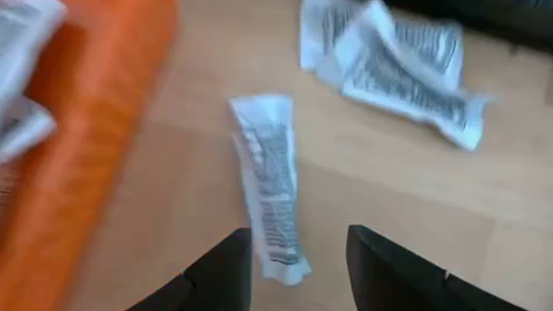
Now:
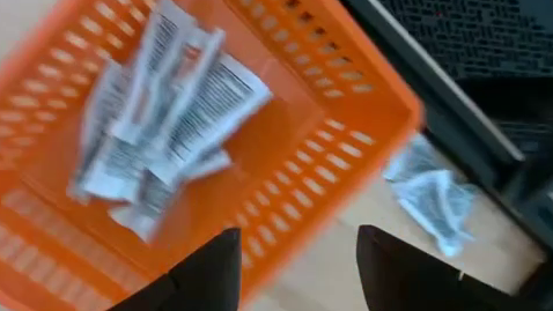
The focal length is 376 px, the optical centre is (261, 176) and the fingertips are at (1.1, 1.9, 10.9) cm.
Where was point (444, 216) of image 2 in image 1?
[418, 76]
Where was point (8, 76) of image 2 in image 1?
out of view
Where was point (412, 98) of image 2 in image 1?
out of view
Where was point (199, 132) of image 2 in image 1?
out of view
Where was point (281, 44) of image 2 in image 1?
out of view
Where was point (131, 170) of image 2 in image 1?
out of view
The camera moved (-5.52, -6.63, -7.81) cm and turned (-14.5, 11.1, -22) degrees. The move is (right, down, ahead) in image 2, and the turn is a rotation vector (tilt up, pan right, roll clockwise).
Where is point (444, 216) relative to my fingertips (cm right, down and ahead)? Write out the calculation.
In image 1: (418, 76)
Lens distortion: small
Without the rotation = (418, 76) rotated by (14.5, -11.1, 22) degrees = (392, 34)
Parallax in y = 34 − 216 = -182 px
Pixels from centre = 34 − 176 = -142 px
Depth = (focal length × move down − pixels from centre × move ahead) ÷ parallax = (376 × (-6.63) − (-142) × (-7.81)) ÷ (-182) = (-2492.88 − 1109.02) ÷ (-182) = -3601.9 ÷ (-182) = 19.8 cm
Right of the camera = (x − centre x) × depth ÷ focal length = (444 − 261) × 19.8 ÷ 376 = 9.6 cm
Down from the camera = (y − centre y) × depth ÷ focal length = (216 − 176) × 19.8 ÷ 376 = 2.1 cm
From the fingertips = (right, down, depth) − fingertips = (9.6, 2.1, 19.8) − (1.1, 1.9, 10.9) = (8.5, 0.2, 8.9) cm
Between the fingers? no
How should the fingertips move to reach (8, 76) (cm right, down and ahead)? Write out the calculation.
In image 1: out of view, so can't triangulate
Estimated depth ≈ 10.9 cm
Right of the camera = (x − centre x) × depth ÷ focal length = (8 − 261) × 10.9 ÷ 376 = -7.3 cm
Down from the camera = (y − centre y) × depth ÷ focal length = (76 − 176) × 10.9 ÷ 376 = -2.9 cm
From the fingertips = (right, down, depth) − fingertips = (-7.3, -2.9, 10.9) − (1.1, 1.9, 10.9) = (-8.4, -4.8, 0.0) cm
Between the fingers? no
